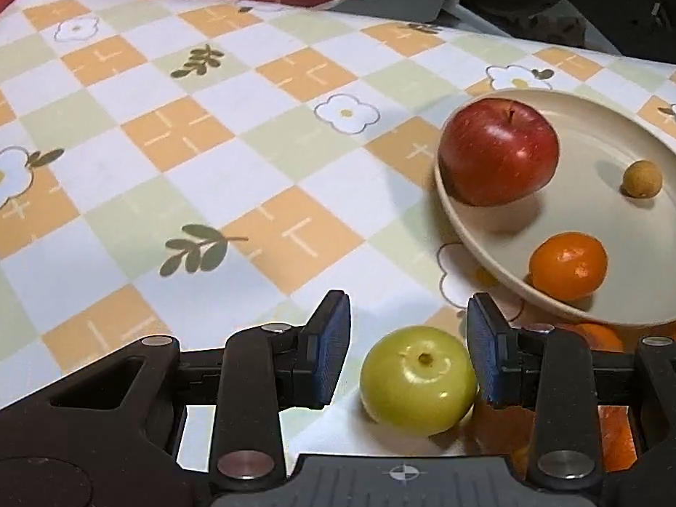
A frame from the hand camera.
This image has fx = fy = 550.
**After a quarter turn to the left, which edge would the red apple at pixel x=499, y=148 be closer to, the bottom or top?**
Top.

**Where should a robot be, right or left of the red apple at pixel x=499, y=148, to pull it away from the side edge of the picture it's nearest?**
Left.

